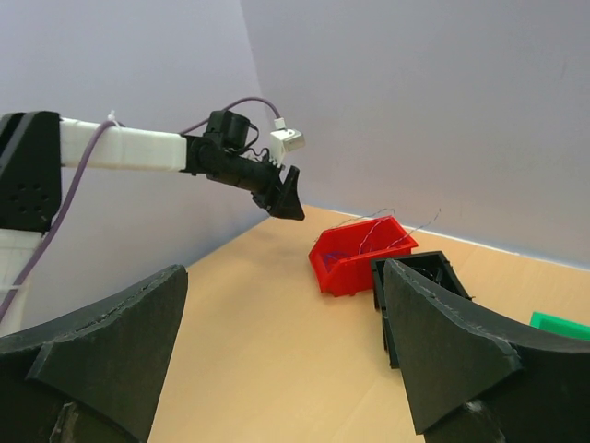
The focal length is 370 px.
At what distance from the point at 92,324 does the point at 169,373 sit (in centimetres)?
54.3

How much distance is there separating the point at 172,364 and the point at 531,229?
0.656m

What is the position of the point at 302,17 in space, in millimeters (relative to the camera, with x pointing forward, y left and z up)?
(753, -12, 431)

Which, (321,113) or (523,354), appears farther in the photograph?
(321,113)

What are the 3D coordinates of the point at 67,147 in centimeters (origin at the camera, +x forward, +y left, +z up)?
(38.5, 24.5, 8.2)

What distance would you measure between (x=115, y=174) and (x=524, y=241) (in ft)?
2.583

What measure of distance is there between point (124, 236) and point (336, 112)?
0.529 meters

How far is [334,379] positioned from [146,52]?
68.0 cm

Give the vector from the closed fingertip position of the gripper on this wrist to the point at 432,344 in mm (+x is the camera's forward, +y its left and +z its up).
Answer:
(-52, -42, -13)

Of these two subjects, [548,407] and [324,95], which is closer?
[548,407]

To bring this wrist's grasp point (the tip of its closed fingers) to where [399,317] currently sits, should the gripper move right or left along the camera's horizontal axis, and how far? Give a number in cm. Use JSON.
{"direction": "right", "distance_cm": 4.1}

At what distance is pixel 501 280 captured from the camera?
621 mm

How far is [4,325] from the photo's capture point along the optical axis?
385 mm

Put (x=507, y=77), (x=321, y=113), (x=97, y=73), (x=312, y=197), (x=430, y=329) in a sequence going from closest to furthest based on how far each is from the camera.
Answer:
(x=430, y=329), (x=507, y=77), (x=97, y=73), (x=321, y=113), (x=312, y=197)

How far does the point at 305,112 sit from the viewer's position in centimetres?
87.3

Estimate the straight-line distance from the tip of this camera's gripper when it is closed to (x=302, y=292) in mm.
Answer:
545

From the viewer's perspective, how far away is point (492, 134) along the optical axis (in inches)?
24.22

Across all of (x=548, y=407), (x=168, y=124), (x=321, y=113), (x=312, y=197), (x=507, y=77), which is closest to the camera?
(x=548, y=407)

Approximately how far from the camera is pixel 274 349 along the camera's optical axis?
0.569 m

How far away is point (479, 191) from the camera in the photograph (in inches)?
26.69

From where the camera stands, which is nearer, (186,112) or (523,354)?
(523,354)

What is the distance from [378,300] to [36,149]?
472 mm

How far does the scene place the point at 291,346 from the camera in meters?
0.567

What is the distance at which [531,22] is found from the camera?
51.2 centimetres

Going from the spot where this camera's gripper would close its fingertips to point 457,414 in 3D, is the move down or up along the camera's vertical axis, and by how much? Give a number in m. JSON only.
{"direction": "down", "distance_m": 0.024}

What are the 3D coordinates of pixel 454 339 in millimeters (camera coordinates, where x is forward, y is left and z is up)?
(83, -36, -26)

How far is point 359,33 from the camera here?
2.257 ft
